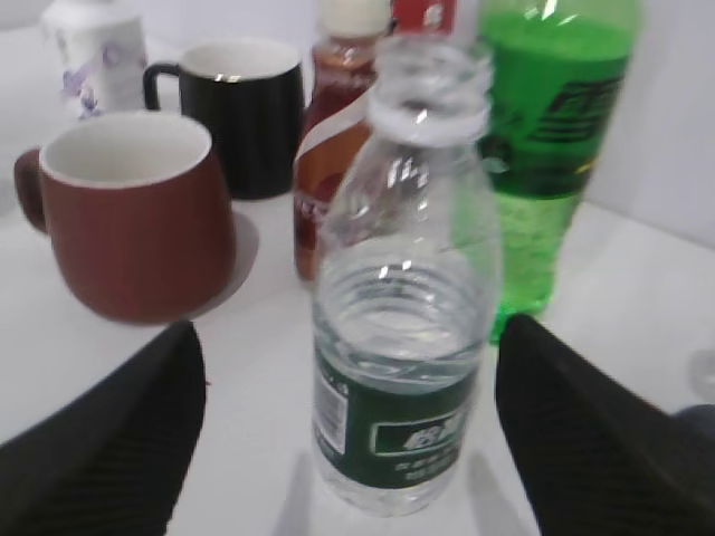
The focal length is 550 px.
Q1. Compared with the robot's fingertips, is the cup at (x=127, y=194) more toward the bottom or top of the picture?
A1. top

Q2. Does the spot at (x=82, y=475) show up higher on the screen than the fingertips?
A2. no

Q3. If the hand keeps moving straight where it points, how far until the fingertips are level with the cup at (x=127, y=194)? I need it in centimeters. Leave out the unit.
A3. 12.9

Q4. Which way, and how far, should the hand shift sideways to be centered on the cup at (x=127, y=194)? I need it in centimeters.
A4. left: 9.5

